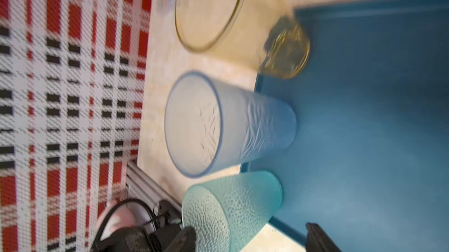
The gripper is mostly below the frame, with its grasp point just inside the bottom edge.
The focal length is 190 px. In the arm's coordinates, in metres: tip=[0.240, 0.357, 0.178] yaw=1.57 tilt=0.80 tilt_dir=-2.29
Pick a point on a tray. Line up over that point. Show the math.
Tray: pixel (395, 168)
Where the gripper would land: (333, 184)
Error right in the picture ≈ 0.059 m
Error up in the picture ≈ 0.023 m
Picture right, in the arm's axes = (cos(yaw), sin(yaw)) = (cos(1.57), sin(1.57)) = (0.001, 1.000)
Picture up, in the arm's axes = (-sin(yaw), cos(yaw)) = (-1.000, 0.001)
Move = error right × picture right + error up × picture up = 0.059 × (0.001, 1.000) + 0.023 × (-1.000, 0.001) = (-0.023, 0.059) m
New position = tip + move = (0.240, 0.357) + (-0.023, 0.059) = (0.217, 0.416) m
Length of the move = √((-0.023)² + 0.059²) = 0.063 m
Lined up already (within 0.02 m)? 0.063 ≥ 0.02, so no
